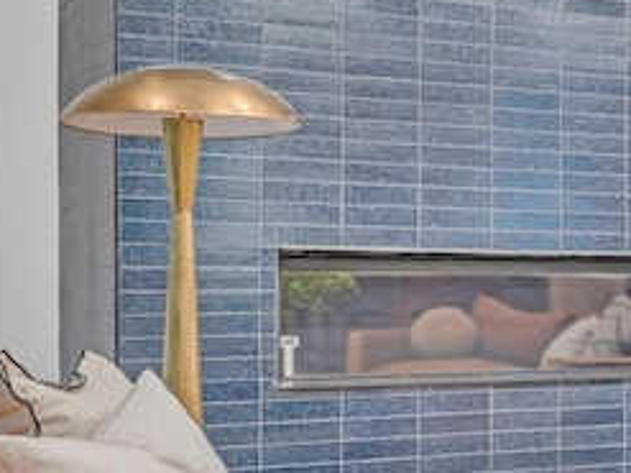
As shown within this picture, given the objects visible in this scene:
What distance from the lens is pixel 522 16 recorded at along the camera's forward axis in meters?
4.14

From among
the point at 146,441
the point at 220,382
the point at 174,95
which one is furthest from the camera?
the point at 220,382

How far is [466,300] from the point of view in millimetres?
4110

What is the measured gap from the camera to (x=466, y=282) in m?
4.11

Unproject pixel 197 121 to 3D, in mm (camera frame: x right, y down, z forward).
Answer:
(-236, -233, 2770)

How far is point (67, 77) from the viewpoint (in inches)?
158

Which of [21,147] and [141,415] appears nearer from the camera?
[141,415]

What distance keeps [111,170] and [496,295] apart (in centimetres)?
126

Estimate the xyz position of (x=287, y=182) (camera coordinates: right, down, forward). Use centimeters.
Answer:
(-8, -15, 386)

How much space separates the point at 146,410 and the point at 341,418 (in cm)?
188

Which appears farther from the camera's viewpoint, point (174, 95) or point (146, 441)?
point (174, 95)

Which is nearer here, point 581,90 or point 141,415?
point 141,415

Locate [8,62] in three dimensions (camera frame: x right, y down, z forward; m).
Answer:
(-0.88, -0.50, 4.01)

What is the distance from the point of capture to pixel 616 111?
4247mm

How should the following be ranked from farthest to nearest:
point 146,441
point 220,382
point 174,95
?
1. point 220,382
2. point 174,95
3. point 146,441

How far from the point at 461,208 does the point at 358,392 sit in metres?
0.65

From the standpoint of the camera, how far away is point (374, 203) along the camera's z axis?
394 centimetres

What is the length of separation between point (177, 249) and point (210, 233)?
3.27ft

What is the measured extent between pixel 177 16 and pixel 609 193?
4.82 ft

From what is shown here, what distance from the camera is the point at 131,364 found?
3.65 meters

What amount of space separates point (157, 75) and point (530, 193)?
1775 millimetres

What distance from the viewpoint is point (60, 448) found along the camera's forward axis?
167cm

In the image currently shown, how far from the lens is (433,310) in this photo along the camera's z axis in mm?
4069
